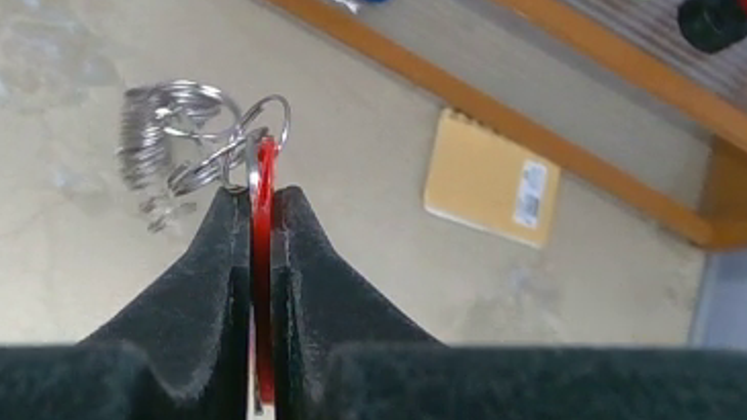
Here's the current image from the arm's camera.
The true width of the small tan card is 0.074 meters.
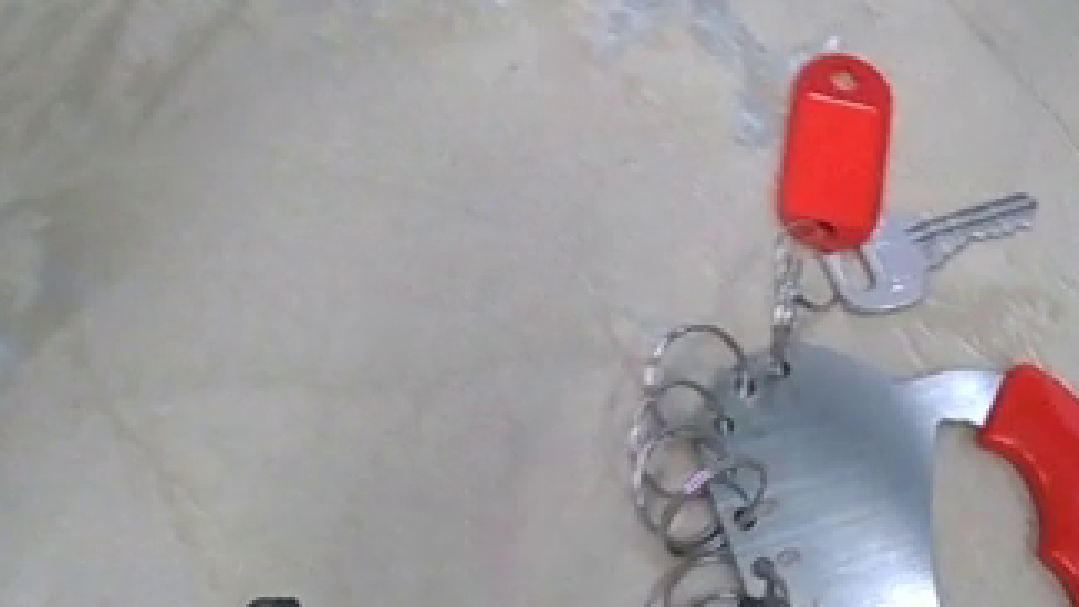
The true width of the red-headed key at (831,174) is 0.022 meters.
